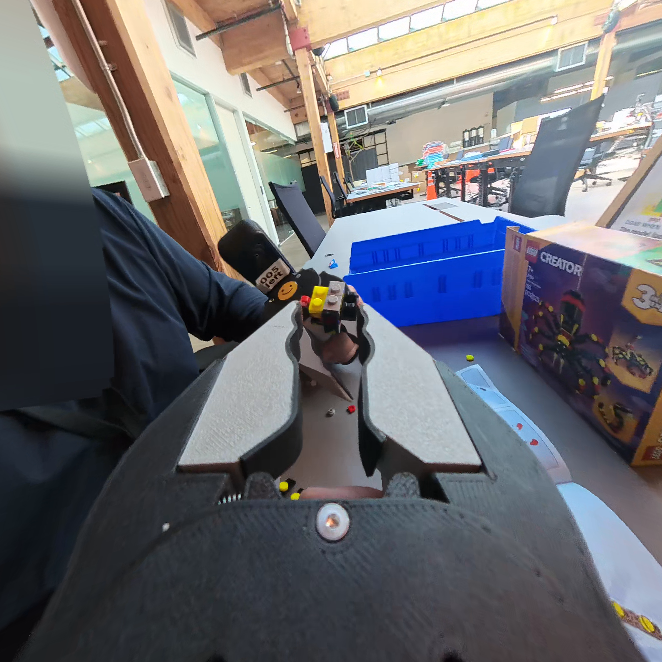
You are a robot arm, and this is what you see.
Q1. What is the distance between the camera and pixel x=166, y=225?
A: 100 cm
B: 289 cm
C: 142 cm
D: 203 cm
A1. A

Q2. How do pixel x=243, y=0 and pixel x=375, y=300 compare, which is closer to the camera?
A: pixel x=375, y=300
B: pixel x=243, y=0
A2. A

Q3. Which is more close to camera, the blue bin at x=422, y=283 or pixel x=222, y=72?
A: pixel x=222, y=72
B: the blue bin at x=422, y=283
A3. B

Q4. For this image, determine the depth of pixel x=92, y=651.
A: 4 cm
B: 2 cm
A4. A

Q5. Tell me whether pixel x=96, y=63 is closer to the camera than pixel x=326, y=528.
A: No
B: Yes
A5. A

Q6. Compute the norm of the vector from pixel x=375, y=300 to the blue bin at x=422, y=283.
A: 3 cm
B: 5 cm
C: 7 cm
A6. C

